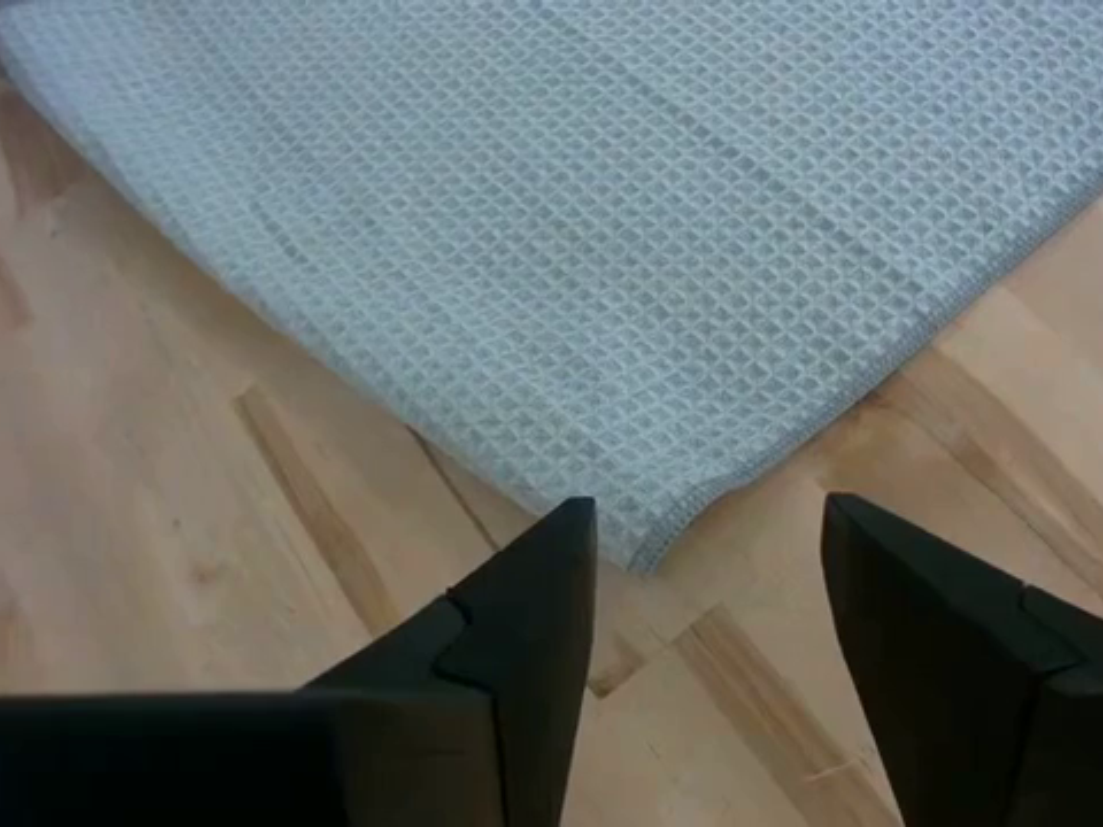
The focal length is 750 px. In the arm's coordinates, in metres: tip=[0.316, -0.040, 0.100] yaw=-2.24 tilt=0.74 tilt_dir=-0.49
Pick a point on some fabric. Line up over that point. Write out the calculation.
Fabric: at (619, 219)
Spot straight below the gripper: (755, 615)
Gap right in the image: about -0.040 m
Gap up in the image: about 0.133 m
Image right, in the arm's axes = (cos(yaw), sin(yaw)) = (cos(-2.24), sin(-2.24)) = (-0.620, -0.784)
Image up, in the arm's axes = (-sin(yaw), cos(yaw)) = (0.784, -0.620)
Move = gap right * image right + gap up * image up = -0.040 * (-0.620, -0.784) + 0.133 * (0.784, -0.620) = (0.129, -0.051) m
Goal = tip + move = (0.316, -0.040) + (0.129, -0.051) = (0.445, -0.091) m
Distance to move = sqrt(0.129^2 + (-0.051)^2) = 0.139 m
Lined up before moving (within 0.02 m)? 0.139 >= 0.02, so no
